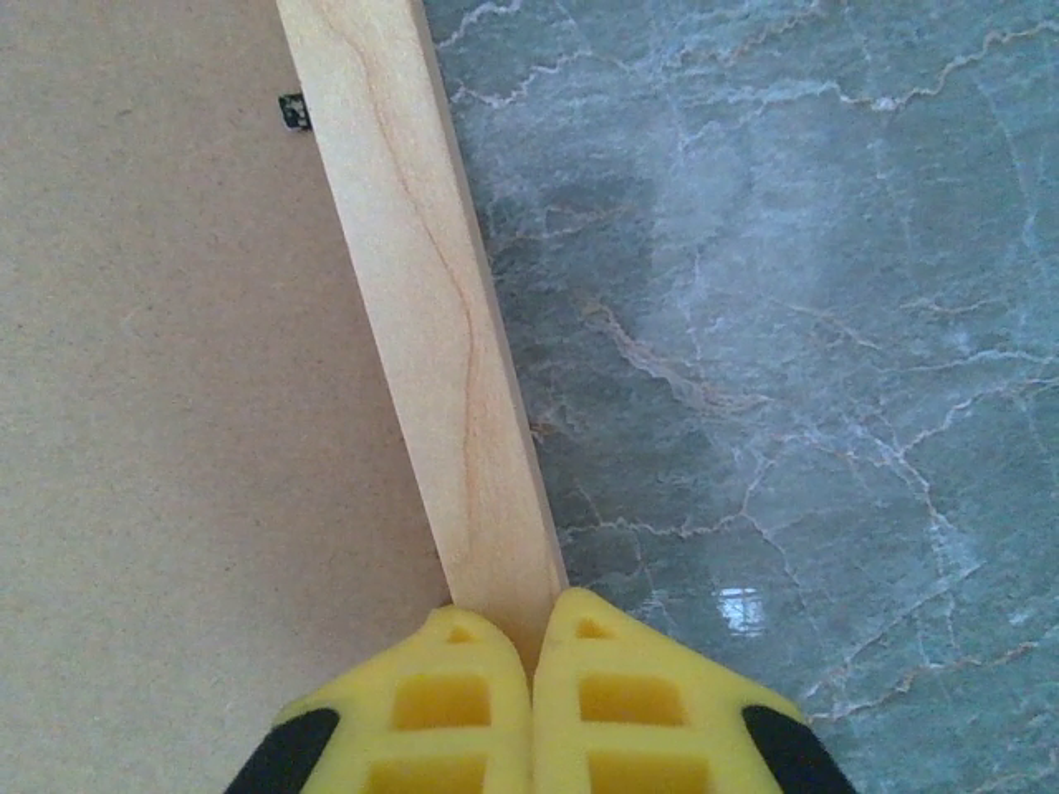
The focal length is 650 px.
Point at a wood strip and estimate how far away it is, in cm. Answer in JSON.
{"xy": [366, 62], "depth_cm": 7.6}
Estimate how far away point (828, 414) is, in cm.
9.8
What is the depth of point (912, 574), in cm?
10.4
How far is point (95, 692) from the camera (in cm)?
11.6
